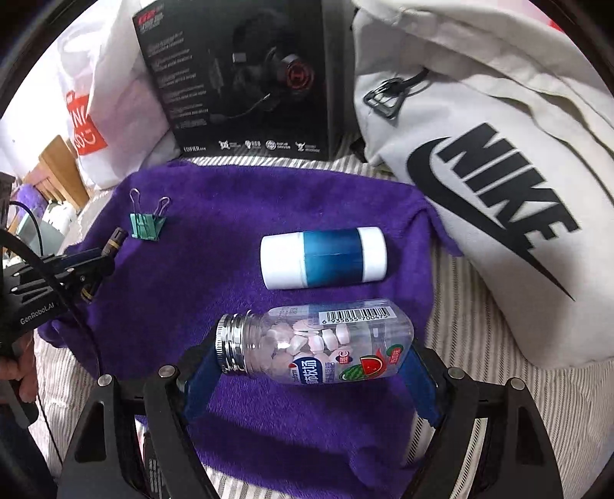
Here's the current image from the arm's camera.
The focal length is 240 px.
<question>Could you estimate how far pixel (431, 191) is from the camera in centimeters?</question>
<answer>14.5cm.</answer>
<question>Find the depth of pixel (232, 104). Report lengths in centimeters.</question>
<answer>19.7cm.</answer>
<question>From the camera, how far is pixel (258, 427) in centimeters?</question>
<answer>11.6cm.</answer>
<question>Determine whether pixel (395, 433) is positioned at a distance of less than 4.9cm from the camera. True or false?</question>
<answer>False.</answer>
<question>Tell me the distance from the viewpoint to pixel (267, 329). Report lengths in centimeters.</question>
<answer>9.5cm.</answer>
<question>Pixel (469, 295): more than 7cm from the lens or not? True or false?</question>
<answer>True.</answer>
<question>Tell me the distance between pixel (232, 104) and pixel (395, 433). Report lengths in centimeters.</question>
<answer>31.0cm.</answer>
<question>What's the range from the camera to pixel (210, 372) in centimeters?</question>
<answer>8.2cm.</answer>
